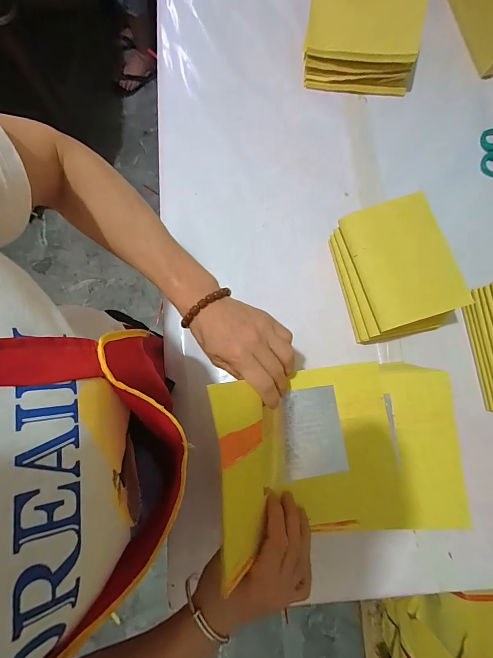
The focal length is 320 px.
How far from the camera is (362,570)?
0.384 meters

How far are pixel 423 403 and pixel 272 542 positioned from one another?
204 millimetres

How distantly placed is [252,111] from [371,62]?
192 millimetres

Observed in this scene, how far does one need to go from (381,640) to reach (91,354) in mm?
1415

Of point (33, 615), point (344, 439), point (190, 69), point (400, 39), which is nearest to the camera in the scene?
point (33, 615)

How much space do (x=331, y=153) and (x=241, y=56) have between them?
0.233m

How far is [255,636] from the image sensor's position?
120.4cm

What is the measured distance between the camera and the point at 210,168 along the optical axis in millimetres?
528

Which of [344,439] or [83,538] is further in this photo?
[344,439]

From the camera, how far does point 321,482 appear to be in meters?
0.331

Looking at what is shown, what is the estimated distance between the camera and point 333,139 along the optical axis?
49.5 centimetres

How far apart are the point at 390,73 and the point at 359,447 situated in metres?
0.553

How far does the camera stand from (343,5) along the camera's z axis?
461mm

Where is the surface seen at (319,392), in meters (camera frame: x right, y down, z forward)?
(0.079, 0.069, 0.348)

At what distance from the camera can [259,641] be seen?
1.192m

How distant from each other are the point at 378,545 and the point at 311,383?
0.757 feet

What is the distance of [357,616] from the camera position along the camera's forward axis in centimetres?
112.4

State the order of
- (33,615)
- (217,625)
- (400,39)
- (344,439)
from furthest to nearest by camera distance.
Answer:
(400,39)
(344,439)
(217,625)
(33,615)

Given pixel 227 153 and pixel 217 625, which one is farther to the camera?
pixel 227 153

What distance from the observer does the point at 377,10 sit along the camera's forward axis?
1.470 ft

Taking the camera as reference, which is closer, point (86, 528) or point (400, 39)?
point (86, 528)

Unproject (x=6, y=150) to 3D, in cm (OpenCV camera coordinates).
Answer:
(-15.9, -11.8, 21.3)

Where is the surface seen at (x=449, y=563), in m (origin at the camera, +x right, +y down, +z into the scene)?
(0.248, 0.286, 0.392)
